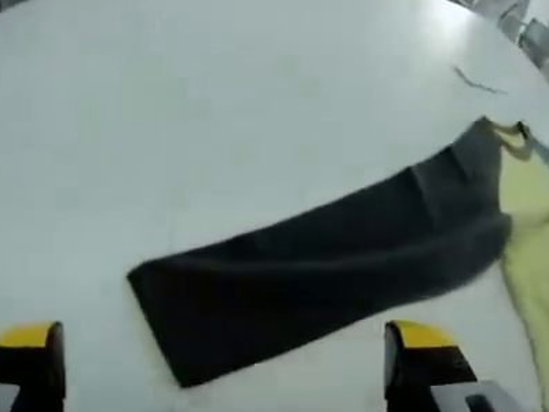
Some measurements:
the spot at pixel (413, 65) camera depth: 37 centimeters.
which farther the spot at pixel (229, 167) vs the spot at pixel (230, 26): The spot at pixel (230, 26).
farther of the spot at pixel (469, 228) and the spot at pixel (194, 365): The spot at pixel (469, 228).
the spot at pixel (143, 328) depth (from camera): 16 centimeters.
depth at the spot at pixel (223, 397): 14 centimeters.
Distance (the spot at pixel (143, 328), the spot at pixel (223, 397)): 7 centimeters.
